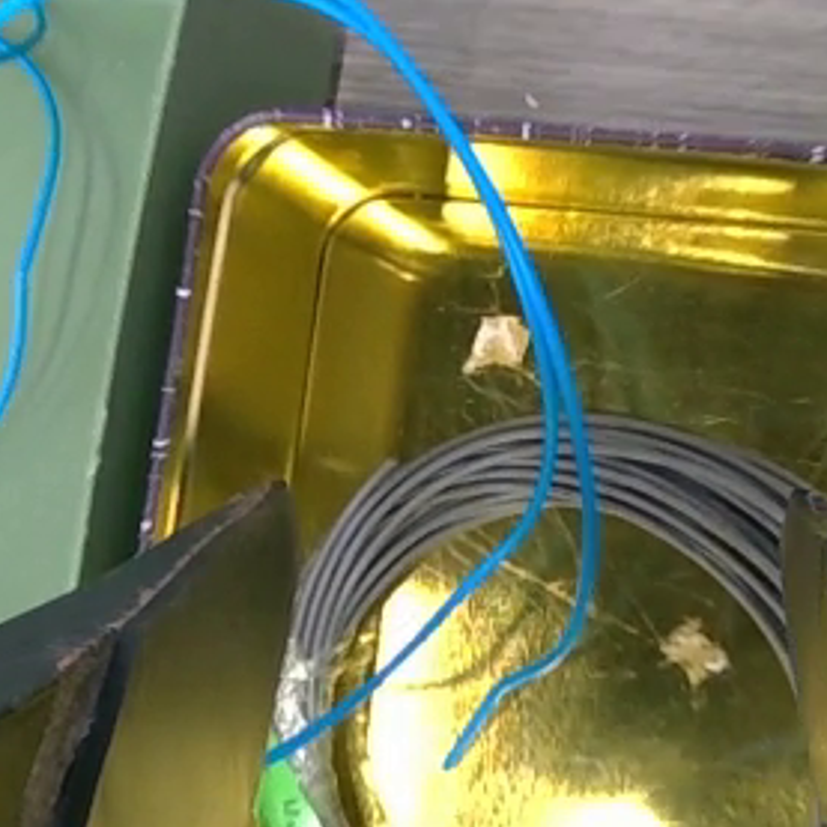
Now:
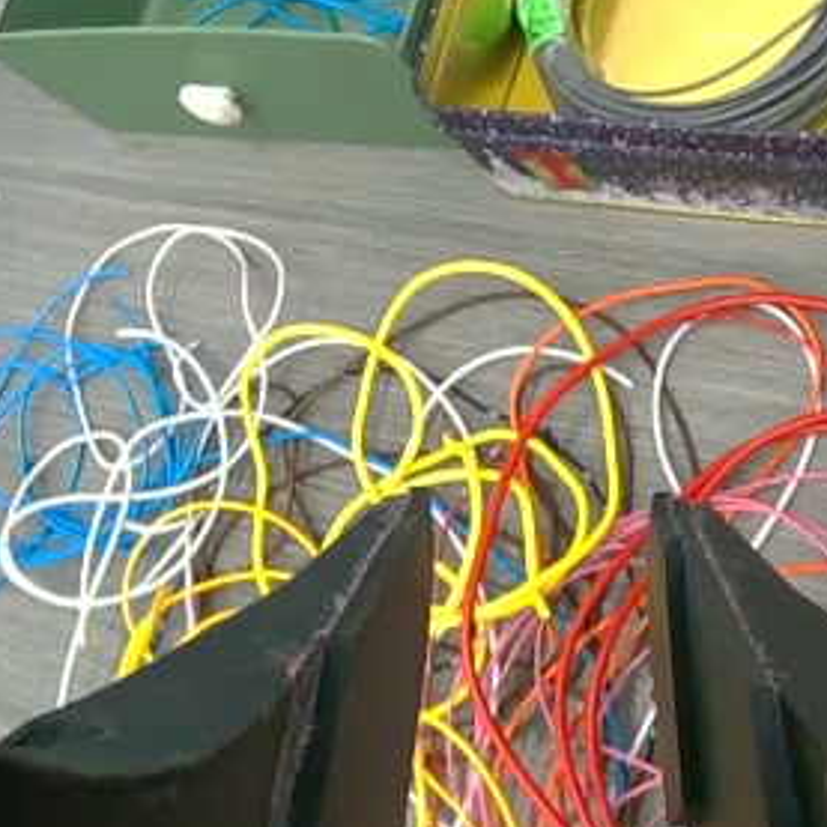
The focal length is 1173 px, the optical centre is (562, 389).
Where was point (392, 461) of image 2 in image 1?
out of view
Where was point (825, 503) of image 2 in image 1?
out of view
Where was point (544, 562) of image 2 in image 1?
out of view
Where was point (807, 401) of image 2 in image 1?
out of view
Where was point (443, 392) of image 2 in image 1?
out of view
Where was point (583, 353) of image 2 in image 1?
out of view
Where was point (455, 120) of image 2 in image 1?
out of view
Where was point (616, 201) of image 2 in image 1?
out of view
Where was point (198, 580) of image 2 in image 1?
out of view
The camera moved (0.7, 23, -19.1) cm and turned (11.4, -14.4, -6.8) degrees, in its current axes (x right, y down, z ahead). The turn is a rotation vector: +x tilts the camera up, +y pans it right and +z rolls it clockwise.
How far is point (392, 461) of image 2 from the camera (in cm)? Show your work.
In image 1: out of view, so can't triangulate
Estimated depth ≈ 36.4 cm
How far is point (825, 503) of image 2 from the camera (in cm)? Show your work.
In image 1: out of view, so can't triangulate
Estimated depth ≈ 30.7 cm
